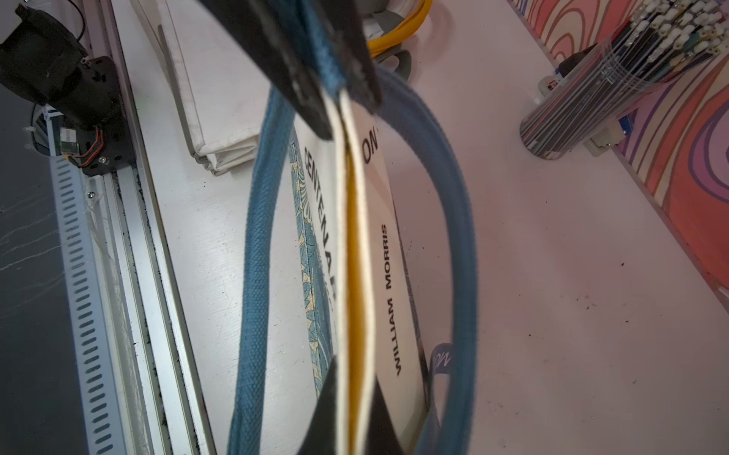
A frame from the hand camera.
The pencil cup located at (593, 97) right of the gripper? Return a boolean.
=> True
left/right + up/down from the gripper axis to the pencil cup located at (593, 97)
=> To center the pencil cup located at (593, 97) on the tool axis, the gripper moves 292 millimetres right and 82 millimetres up.
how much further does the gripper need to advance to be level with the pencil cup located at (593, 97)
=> The forward offset of the pencil cup located at (593, 97) from the gripper's fingertips along the approach axis is 285 millimetres.
